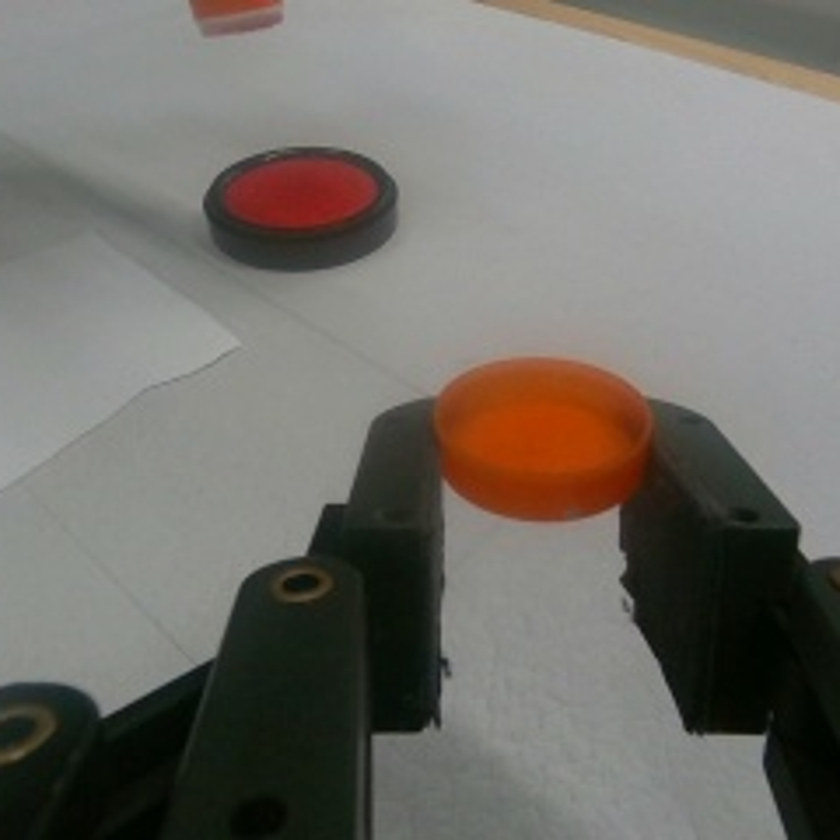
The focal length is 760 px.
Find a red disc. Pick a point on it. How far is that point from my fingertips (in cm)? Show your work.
Where the fingertips would meet: at (527, 463), depth ≈ 11.2 cm
Red disc: at (295, 194), depth ≈ 27.3 cm
Forward = object depth − fingertip depth = 27.3 − 11.2 = 16.1 cm
Right of the fingertips ≈ -7.1 cm
Down from the fingertips ≈ -8.7 cm
Straight-line distance = √(forward² + right² + down²) = √(16.1² + (-7.1)² + (-8.7)²) = 19.6 cm
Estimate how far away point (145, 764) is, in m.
0.063
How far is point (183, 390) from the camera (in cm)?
21.5
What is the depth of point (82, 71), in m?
0.383
